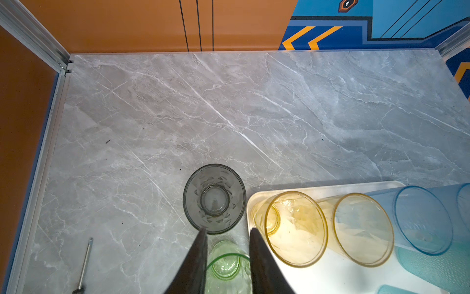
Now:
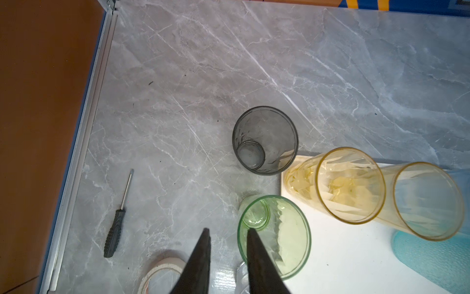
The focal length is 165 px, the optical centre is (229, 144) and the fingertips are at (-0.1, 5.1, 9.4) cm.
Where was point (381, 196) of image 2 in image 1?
[325, 233]
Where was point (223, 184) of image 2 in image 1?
[191, 234]
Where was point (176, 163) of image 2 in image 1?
[140, 221]
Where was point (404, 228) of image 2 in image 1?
[349, 259]
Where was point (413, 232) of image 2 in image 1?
[356, 262]
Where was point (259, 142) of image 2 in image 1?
[222, 185]
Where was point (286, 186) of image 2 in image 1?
[252, 224]
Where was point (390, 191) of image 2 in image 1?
[331, 226]
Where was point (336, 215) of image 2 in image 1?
[287, 261]
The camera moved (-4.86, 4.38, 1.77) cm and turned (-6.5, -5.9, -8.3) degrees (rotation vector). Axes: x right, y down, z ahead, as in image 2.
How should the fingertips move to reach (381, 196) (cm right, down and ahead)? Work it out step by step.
Same point in image 1: (325, 233)
Lens distortion: small
Corrected for the turn = (325, 233) rotated by (6.5, 5.9, 8.3) degrees = (330, 229)
Disparity in x = 330 - 381 = -51 px
Pixels from centre = 330 - 229 = 101 px
Depth = (focal length * move right - pixels from centre * move ahead) / disparity = (165 * (-4.86) - 101 * 1.77) / (-51) = (-801.9 - 178.77) / (-51) = -980.67 / (-51) = 19.2 cm
Right of the camera: about 17.9 cm
Down from the camera: about 5.8 cm
Offset = (right, down, depth) - fingertips = (17.9, 5.8, 19.2) - (-0.1, 5.1, 9.4) = (18.0, 0.7, 9.8) cm
Would the fingertips close on that exact spot? no
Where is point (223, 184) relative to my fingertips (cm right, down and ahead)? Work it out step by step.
Same point in image 1: (191, 234)
Lens distortion: small
Corrected for the turn = (191, 234) rotated by (6.5, 5.9, 8.3) degrees = (200, 205)
Disparity in x = 200 - 223 = -23 px
Pixels from centre = 200 - 229 = -29 px
Depth = (focal length * move right - pixels from centre * move ahead) / disparity = (165 * (-4.86) - (-29) * 1.77) / (-23) = (-801.9 - (-51.33)) / (-23) = -750.57 / (-23) = 32.6 cm
Right of the camera: about -1.2 cm
Down from the camera: about 7.4 cm
Offset = (right, down, depth) - fingertips = (-1.2, 7.4, 32.6) - (-0.1, 5.1, 9.4) = (-1.1, 2.3, 23.2) cm
Would the fingertips close on that exact spot? no
